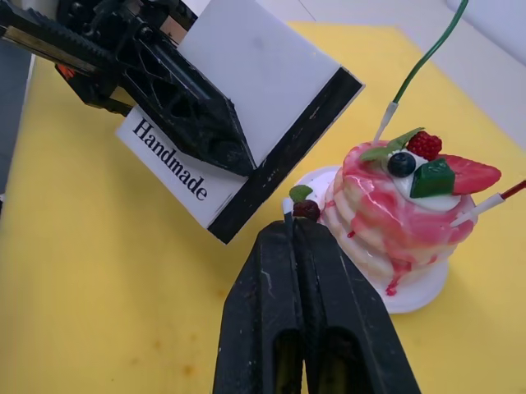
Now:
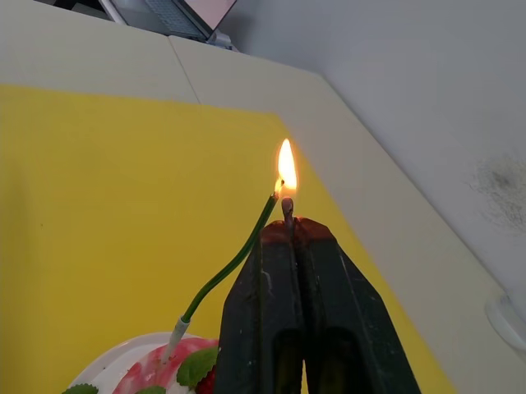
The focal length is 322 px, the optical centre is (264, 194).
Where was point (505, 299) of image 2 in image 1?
out of view
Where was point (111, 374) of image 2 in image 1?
[323, 182]
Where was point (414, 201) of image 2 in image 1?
out of view
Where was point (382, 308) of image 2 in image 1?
on the gripper
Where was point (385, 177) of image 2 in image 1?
[516, 79]
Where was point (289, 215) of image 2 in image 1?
on the gripper
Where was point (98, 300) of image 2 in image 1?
hidden
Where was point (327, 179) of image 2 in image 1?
[453, 80]
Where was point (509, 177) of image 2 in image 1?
out of view
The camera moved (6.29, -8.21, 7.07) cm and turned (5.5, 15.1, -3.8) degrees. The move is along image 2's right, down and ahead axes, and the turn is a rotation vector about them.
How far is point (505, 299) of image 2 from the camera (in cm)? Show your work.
In image 1: out of view, so can't triangulate
Depth: about 41.5 cm
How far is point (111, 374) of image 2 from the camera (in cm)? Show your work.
In image 1: (323, 182)
Lens distortion: small
Corrected for the turn = (323, 182) rotated by (-5.5, -15.1, 3.8) degrees = (237, 214)
Parallax in y = 214 - 374 = -160 px
Pixels from centre = 214 - 194 = 20 px
Depth = (focal length * move down - pixels from centre * move ahead) / parallax = (322 * (-8.21) - 20 * 7.07) / (-160) = (-2643.62 - 141.4) / (-160) = -2785.02 / (-160) = 17.4 cm
